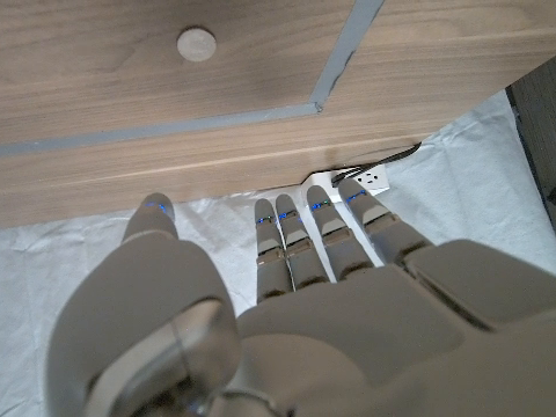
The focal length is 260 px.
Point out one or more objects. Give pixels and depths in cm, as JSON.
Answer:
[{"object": "coin", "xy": [196, 43], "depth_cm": 15.7}]

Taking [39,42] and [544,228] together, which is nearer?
[39,42]

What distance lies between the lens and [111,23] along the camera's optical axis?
0.433 ft

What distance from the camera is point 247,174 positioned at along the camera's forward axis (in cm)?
41.3

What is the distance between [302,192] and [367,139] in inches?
6.84

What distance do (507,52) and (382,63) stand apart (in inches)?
4.58

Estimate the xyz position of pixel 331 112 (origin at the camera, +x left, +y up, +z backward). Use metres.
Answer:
(-0.054, 0.090, -0.281)

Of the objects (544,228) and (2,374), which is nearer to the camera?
(2,374)

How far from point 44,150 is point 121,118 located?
9.2cm

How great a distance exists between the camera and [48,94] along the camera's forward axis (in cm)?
16.4

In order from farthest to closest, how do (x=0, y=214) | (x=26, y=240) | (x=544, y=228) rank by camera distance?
1. (x=544, y=228)
2. (x=26, y=240)
3. (x=0, y=214)

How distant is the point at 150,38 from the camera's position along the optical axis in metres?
0.146

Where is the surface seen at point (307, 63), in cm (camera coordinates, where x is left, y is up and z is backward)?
(-2.0, 9.9, -20.0)

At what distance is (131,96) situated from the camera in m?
0.186

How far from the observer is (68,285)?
41.9 centimetres

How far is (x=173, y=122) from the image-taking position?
0.230m

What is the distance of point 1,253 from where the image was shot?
1.344ft

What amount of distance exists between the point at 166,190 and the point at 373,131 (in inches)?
12.53
